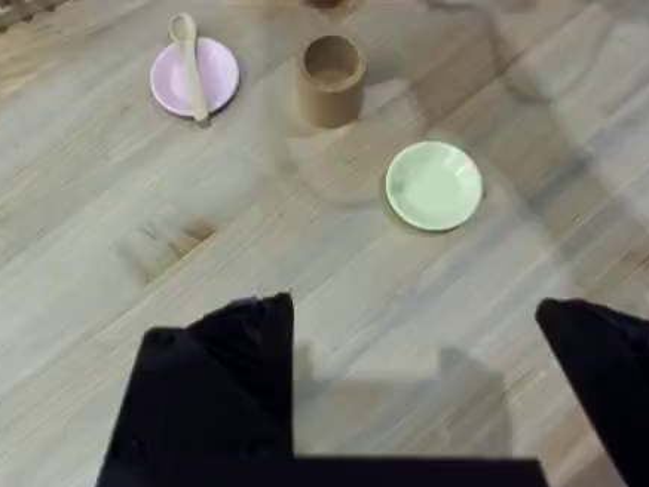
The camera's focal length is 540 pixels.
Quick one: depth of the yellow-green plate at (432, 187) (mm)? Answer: Approximately 457 millimetres
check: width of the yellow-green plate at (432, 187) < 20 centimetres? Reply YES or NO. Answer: YES
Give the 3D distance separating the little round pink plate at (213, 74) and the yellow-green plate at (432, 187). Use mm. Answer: Approximately 221 millimetres
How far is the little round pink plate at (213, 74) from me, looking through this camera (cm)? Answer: Approximately 48.8 centimetres
